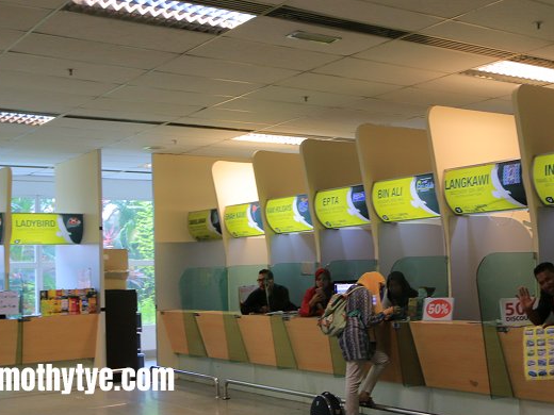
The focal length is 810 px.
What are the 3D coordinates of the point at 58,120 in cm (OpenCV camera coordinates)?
(-264, -105, 1016)

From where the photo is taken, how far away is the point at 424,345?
7073 mm

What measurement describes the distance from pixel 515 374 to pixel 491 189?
1.62 m

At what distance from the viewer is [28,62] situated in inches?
294

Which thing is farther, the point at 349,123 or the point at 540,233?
the point at 349,123

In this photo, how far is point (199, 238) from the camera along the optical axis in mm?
12253

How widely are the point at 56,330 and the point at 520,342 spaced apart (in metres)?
6.70

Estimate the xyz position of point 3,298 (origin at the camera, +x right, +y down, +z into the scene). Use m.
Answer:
(-3.40, 1.15, 10.42)

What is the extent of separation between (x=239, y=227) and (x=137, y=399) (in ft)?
8.86

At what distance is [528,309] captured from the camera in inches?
240

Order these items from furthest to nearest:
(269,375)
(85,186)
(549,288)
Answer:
(85,186) > (269,375) > (549,288)

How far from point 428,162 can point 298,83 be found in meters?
1.85

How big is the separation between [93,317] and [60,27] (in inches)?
219

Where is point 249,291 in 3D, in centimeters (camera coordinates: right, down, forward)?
(-33, 106, 1033)

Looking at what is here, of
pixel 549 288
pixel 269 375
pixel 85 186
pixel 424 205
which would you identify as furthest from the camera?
pixel 85 186

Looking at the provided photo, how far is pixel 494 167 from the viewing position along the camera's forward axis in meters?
6.96

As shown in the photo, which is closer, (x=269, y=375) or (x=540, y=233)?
(x=540, y=233)

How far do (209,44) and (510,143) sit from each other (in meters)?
3.45

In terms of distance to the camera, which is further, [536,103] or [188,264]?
[188,264]

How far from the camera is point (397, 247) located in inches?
329

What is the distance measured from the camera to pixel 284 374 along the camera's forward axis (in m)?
9.48

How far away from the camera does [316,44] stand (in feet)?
22.9

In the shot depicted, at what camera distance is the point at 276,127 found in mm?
10753
